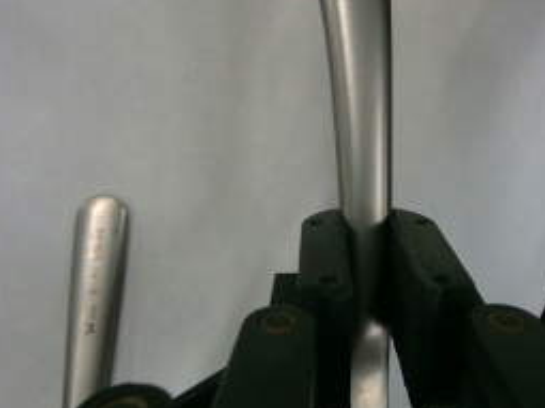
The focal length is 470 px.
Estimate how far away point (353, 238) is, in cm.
8.9
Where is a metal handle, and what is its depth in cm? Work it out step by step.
Position in the image: (99, 253)
Edge pixels: (68, 306), (119, 311)
Size in pixels = sqrt((119 - 68)**2 + (311 - 306)**2) = 51 px
True size ~ 1.4 cm
Depth = focal length * true size / size in pixels = 470 * 1.4 / 51 = 12.9 cm
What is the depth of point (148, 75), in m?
0.13
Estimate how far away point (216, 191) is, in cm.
13.9
